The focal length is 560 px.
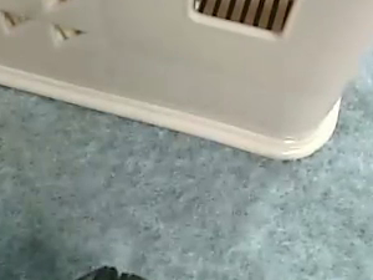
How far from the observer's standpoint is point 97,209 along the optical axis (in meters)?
0.171

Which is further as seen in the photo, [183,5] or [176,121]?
[176,121]

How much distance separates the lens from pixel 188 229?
0.170 metres

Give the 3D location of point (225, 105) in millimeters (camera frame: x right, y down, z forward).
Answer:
(12, -10, 169)

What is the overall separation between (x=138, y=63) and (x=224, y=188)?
0.157ft

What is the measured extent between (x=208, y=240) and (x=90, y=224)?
0.119 feet

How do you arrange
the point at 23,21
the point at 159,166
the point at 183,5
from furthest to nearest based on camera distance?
1. the point at 159,166
2. the point at 23,21
3. the point at 183,5

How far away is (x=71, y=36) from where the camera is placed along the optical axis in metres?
0.159

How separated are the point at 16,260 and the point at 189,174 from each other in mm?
59

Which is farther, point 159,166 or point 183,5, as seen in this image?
point 159,166

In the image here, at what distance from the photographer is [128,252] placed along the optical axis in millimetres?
165

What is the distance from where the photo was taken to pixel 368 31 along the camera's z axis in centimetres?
13.0

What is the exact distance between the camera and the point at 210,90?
164mm

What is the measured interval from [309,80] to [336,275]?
0.199ft

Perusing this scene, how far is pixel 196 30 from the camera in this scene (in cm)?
14.0

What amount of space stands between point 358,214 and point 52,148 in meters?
0.099

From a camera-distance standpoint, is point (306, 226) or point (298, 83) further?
point (306, 226)

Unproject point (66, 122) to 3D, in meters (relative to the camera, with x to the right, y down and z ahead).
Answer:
(-0.039, -0.006, 0.183)

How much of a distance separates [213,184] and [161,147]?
0.069 ft

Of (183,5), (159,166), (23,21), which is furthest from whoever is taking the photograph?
(159,166)

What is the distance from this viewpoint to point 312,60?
139 millimetres

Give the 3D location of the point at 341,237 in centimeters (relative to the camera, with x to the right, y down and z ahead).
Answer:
(4.7, 3.0, 17.3)

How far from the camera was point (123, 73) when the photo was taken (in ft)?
0.551
